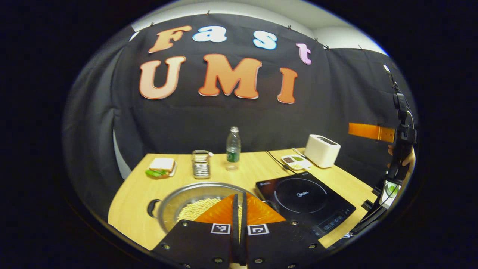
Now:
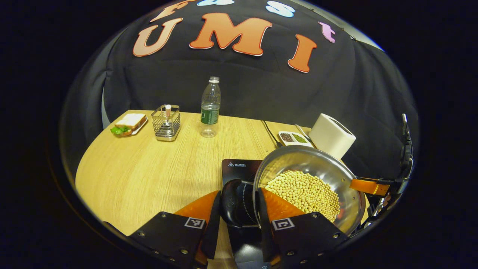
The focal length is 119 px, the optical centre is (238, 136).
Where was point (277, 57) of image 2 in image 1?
[268, 97]
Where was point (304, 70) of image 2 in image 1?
[291, 101]
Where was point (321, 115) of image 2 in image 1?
[310, 136]
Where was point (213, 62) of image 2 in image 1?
[221, 108]
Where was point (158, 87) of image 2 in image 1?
[174, 131]
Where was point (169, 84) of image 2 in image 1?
[184, 128]
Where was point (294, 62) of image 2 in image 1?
[282, 97]
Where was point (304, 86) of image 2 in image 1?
[293, 115]
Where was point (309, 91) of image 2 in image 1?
[298, 119]
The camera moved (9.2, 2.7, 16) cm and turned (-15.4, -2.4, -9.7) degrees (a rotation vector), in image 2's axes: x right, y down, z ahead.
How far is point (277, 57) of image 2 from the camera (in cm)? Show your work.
Same point in image 1: (268, 97)
Lens distortion: too large to triangulate
Depth ≈ 46.5 cm
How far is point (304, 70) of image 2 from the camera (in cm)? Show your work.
Same point in image 1: (291, 101)
Lens distortion: too large to triangulate
Depth ≈ 49.2 cm
